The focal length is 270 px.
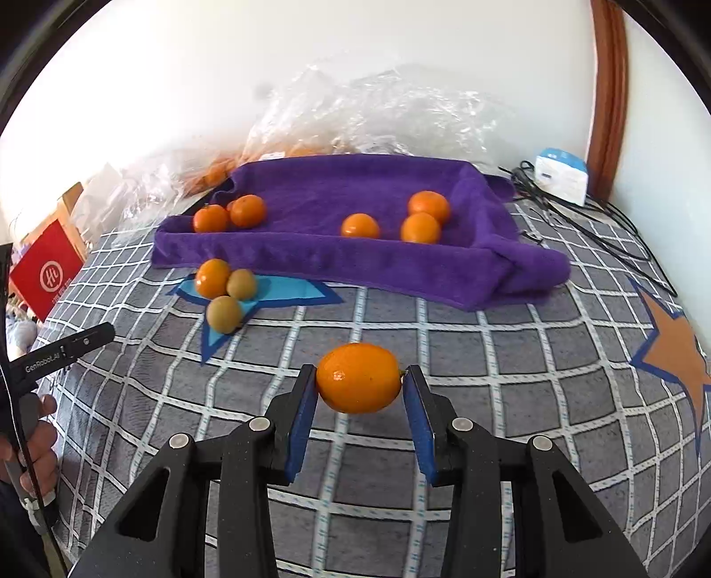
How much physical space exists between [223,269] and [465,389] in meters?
0.20

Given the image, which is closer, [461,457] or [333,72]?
[461,457]

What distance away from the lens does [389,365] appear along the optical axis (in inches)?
4.32

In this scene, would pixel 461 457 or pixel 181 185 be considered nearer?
pixel 461 457

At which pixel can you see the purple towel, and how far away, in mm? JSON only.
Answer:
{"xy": [338, 249], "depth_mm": 192}

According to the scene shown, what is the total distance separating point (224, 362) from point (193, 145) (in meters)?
0.58

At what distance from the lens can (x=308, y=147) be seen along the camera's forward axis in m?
0.40

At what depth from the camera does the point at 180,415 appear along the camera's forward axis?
0.14m

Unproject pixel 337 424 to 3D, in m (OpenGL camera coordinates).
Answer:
(-0.012, -0.064, -0.134)

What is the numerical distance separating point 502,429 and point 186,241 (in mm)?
297

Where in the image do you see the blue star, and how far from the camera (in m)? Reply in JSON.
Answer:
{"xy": [276, 291], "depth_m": 0.211}

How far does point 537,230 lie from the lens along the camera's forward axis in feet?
0.79

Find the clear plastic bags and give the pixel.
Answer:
[356, 116]

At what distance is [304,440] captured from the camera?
0.265 ft

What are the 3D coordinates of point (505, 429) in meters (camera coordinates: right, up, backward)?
(0.077, -0.068, -0.120)

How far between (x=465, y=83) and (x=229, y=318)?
0.52 meters

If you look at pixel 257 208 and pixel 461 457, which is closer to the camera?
pixel 461 457

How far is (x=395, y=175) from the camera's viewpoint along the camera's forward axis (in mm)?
327

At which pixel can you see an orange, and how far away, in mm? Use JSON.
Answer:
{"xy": [359, 378], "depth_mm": 103}

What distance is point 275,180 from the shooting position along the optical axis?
0.36 m

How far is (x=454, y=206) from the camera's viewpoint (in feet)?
0.91
